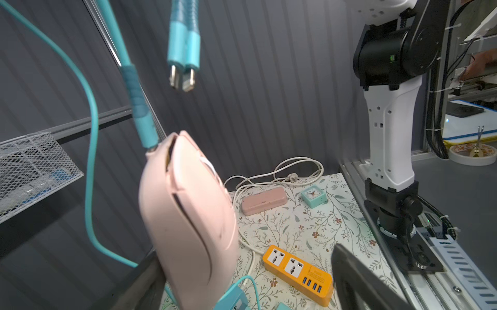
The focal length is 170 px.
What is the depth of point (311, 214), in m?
0.546
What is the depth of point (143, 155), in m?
0.714
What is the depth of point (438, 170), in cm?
53.8
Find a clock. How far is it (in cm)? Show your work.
Position in the image: (314, 197)
Edges: (303, 200), (324, 191)
Apparent span = √((324 − 303)² + (200 − 191)²) = 23 px
Physical span ≈ 7.3 cm
Distance = focal length × physical span ÷ apparent span = 170 × 7.3 ÷ 23 = 54.0 cm
